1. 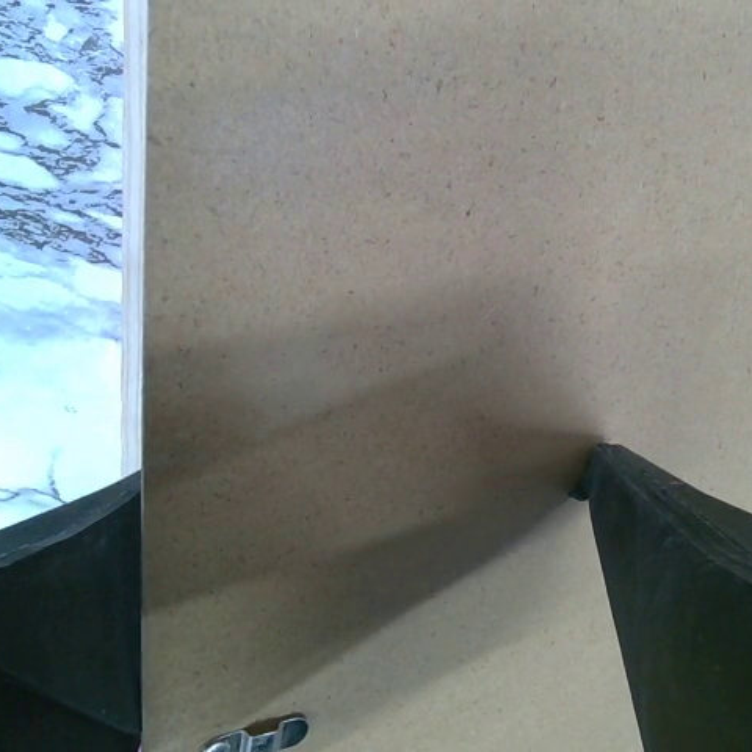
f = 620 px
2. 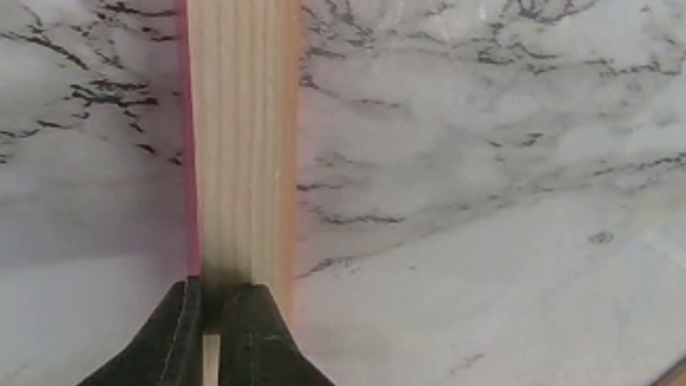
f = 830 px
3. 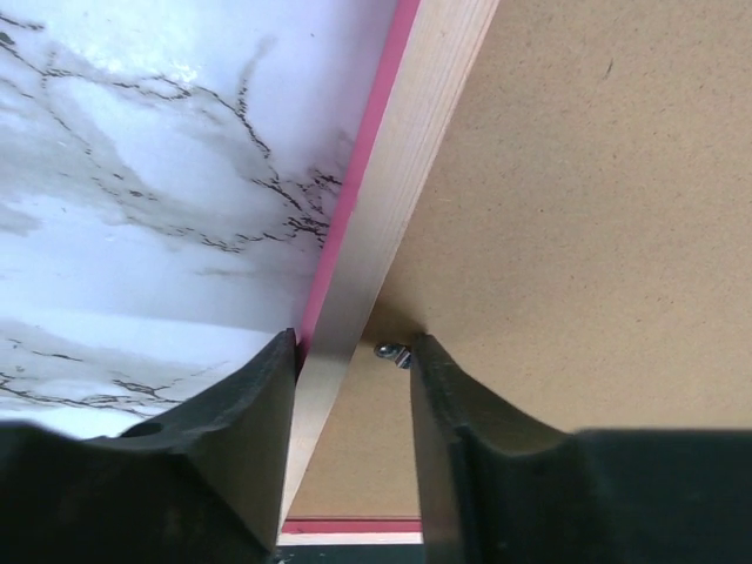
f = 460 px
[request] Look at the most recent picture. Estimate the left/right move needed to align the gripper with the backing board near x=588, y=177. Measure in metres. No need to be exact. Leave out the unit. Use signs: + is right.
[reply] +0.06
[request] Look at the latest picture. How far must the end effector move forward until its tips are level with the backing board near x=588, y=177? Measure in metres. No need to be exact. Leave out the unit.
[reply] 0.02
